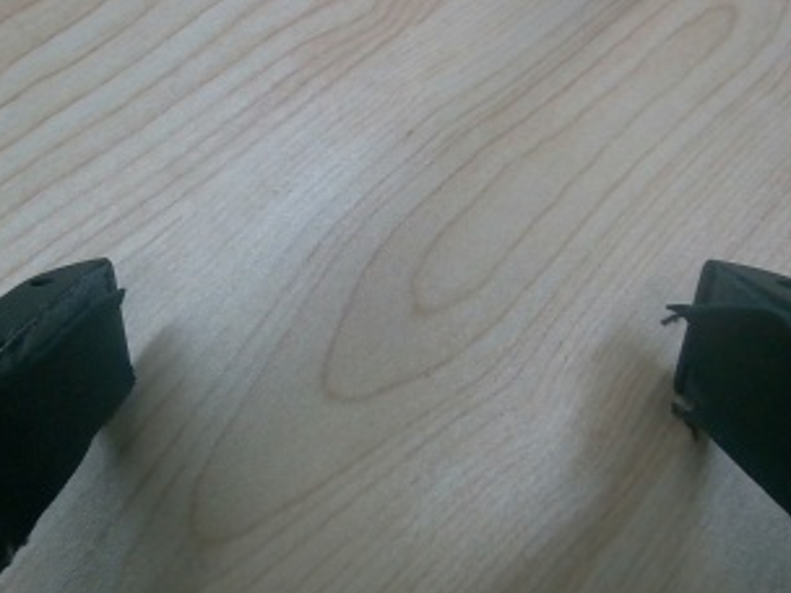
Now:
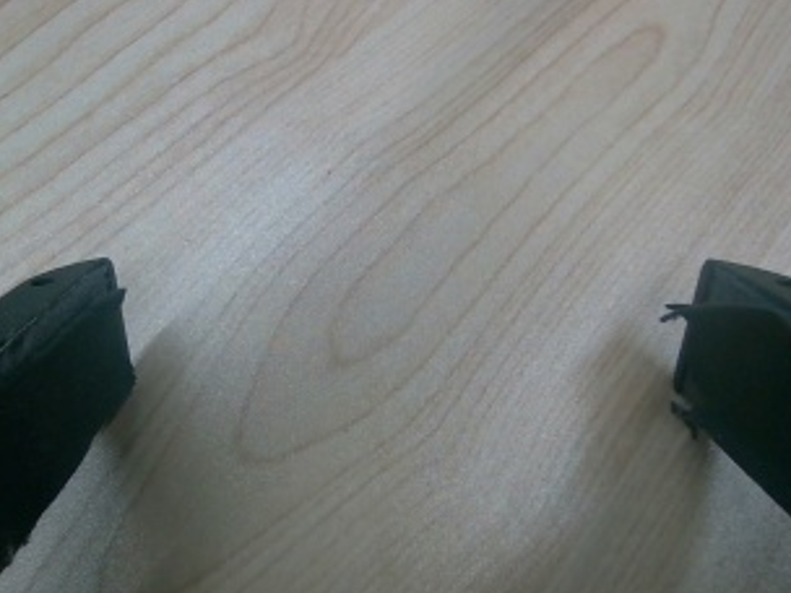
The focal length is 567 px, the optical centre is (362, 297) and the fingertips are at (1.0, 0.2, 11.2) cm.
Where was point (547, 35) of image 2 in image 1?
[621, 10]
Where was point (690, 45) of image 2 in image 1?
[764, 24]
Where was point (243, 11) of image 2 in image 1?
out of view
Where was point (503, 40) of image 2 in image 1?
[578, 13]
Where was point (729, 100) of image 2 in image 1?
out of view
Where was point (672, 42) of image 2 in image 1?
[745, 21]
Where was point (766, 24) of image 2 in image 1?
out of view
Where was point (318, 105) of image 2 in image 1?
[398, 69]
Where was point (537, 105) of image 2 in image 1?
[611, 76]
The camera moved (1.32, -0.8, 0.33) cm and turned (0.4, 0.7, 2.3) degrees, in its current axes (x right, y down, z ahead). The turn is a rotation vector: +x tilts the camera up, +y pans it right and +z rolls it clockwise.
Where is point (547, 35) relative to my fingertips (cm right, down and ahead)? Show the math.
Match in image 1: (621, 10)
Lens distortion: small
Without the rotation = (621, 10) rotated by (-0.4, -0.7, -2.3) degrees = (600, 7)
Shift in x = 600 - 547 = 53 px
Pixels from centre = 600 - 362 = 238 px
Depth = (focal length · move right - pixels from centre · move ahead) / shift = (567 · 1.32 - 238 · 0.33) / 53 = (748.44 - 78.54) / 53 = 669.9 / 53 = 12.6 cm
Right of the camera = (x - centre x) · depth / focal length = (547 - 362) · 12.6 / 567 = 4.1 cm
Down from the camera = (y - centre y) · depth / focal length = (35 - 297) · 12.6 / 567 = -5.8 cm
Offset = (right, down, depth) - fingertips = (4.1, -5.8, 12.6) - (1.0, 0.2, 11.2) = (3.1, -6.0, 1.4) cm
Would the fingertips close on that exact spot? no
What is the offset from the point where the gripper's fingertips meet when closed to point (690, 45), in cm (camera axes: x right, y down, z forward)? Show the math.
Match in image 1: (764, 24)
Lens distortion: small
Without the rotation = (764, 24) rotated by (-0.4, -0.7, -2.3) degrees = (741, 16)
Shift in x = 741 - 690 = 51 px
Pixels from centre = 741 - 362 = 379 px
Depth = (focal length · move right - pixels from centre · move ahead) / shift = (567 · 1.32 - 379 · 0.33) / 51 = (748.44 - 125.07) / 51 = 623.37 / 51 = 12.2 cm
Right of the camera ≈ 7.2 cm
Down from the camera ≈ -5.5 cm
Offset = (right, down, depth) - fingertips = (7.2, -5.5, 12.2) - (1.0, 0.2, 11.2) = (6.2, -5.7, 1.0) cm
Would the fingertips close on that exact spot? no
